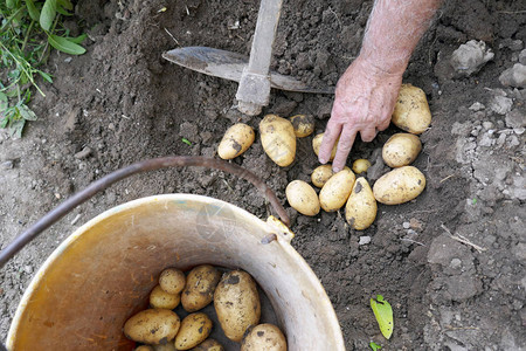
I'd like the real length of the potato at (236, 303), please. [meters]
0.115 m
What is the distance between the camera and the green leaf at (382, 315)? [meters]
0.991 m
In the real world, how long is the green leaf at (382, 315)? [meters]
0.073 m
